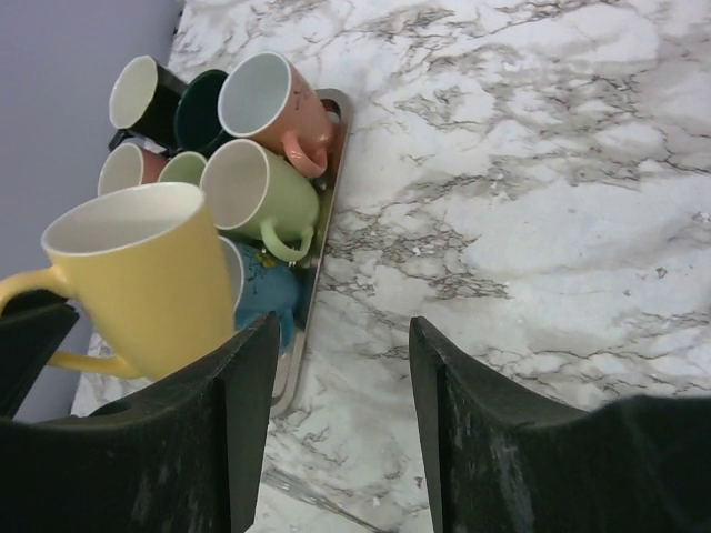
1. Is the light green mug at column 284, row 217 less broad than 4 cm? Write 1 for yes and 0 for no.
0
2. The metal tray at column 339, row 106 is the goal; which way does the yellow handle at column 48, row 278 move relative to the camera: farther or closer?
Farther
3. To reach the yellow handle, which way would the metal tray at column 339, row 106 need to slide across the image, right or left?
Left
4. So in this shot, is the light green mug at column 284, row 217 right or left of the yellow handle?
Right
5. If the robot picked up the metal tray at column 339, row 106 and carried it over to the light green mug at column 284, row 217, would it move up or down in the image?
Down
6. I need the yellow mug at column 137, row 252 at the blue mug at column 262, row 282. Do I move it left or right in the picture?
Right
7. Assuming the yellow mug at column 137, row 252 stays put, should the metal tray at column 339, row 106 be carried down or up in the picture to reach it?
Down
